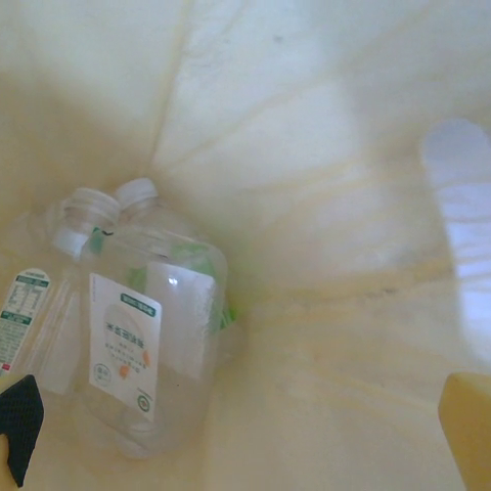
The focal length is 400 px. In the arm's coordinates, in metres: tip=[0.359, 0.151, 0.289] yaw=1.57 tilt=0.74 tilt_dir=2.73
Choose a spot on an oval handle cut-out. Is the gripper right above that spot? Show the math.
Oval handle cut-out: pixel (478, 246)
Spot straight below the gripper: (146, 357)
Error right in the picture ~ 0.097 m
Error up in the picture ~ 0.043 m
Picture right, in the arm's axes = (cos(yaw), sin(yaw)) = (cos(1.57), sin(1.57)) = (0.001, 1.000)
Picture up, in the arm's axes = (-sin(yaw), cos(yaw)) = (-1.000, 0.001)
Move = error right * picture right + error up * picture up = 0.097 * (0.001, 1.000) + 0.043 * (-1.000, 0.001) = (-0.043, 0.097) m
Goal = tip + move = (0.359, 0.151) + (-0.043, 0.097) = (0.316, 0.248) m
Distance to move = sqrt((-0.043)**2 + 0.097**2) = 0.106 m
Lined up (within 0.02 m)? 0.106 >= 0.02, so no
